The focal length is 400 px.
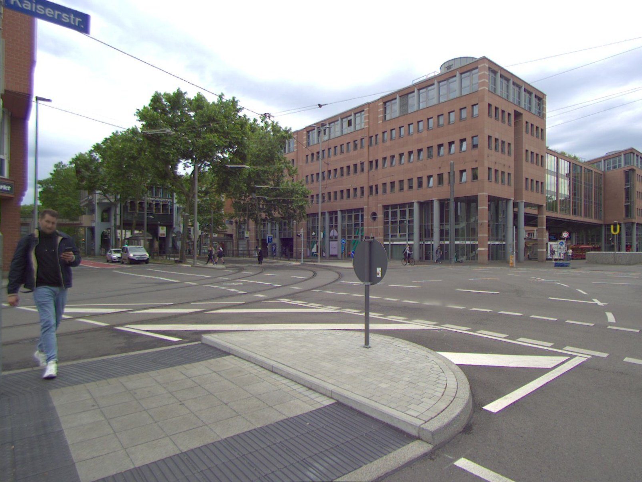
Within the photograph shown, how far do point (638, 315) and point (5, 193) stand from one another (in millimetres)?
23884

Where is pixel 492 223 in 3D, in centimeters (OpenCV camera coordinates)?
(1924, -188, 4363)

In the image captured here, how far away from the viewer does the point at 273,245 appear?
70.7 metres

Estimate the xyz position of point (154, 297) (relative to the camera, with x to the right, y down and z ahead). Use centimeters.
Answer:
(-450, 148, 1087)

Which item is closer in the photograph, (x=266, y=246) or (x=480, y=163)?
(x=480, y=163)

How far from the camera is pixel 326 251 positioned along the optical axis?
5884cm

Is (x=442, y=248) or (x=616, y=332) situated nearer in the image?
(x=616, y=332)

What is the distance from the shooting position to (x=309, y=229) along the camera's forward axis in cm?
6265

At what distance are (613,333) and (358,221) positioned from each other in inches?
1865

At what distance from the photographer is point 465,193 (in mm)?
41822

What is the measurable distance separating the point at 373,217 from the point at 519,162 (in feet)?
59.8

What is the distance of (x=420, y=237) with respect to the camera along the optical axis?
46.9 meters

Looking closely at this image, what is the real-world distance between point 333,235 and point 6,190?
42565 millimetres

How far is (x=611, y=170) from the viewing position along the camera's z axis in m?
76.2

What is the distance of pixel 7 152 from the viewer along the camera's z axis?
19.2 m

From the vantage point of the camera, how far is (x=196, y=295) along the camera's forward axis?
11.3 m

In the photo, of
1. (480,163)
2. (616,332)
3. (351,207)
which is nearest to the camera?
(616,332)

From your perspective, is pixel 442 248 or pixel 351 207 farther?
pixel 351 207

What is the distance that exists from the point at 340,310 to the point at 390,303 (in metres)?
1.57

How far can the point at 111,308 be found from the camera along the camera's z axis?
30.1 feet

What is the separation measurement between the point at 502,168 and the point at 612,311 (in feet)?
121

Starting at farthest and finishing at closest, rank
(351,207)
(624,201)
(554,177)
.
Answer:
(624,201), (554,177), (351,207)

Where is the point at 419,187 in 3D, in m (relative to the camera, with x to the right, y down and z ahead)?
(11.43, -5.94, 45.35)
